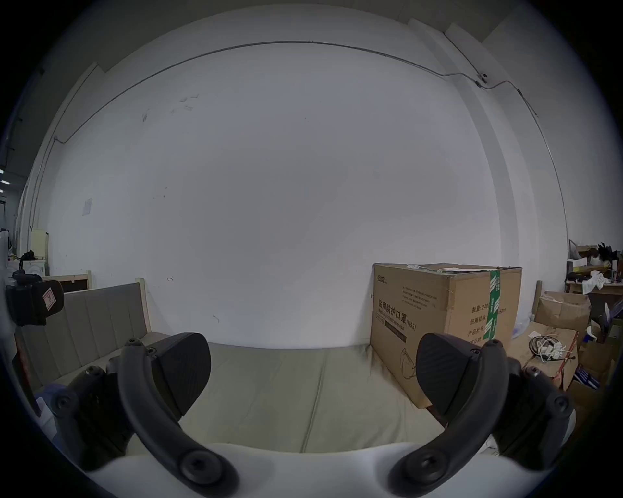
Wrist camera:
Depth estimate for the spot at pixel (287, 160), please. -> 100.5cm
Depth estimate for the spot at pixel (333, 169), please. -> 101.9cm
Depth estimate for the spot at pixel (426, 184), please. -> 104.8cm
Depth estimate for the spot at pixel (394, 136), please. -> 104.3cm
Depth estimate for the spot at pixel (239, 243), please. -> 97.7cm
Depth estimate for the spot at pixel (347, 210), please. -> 101.9cm
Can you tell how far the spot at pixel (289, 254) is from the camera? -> 99.4cm
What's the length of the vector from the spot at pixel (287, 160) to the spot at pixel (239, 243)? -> 56.0cm
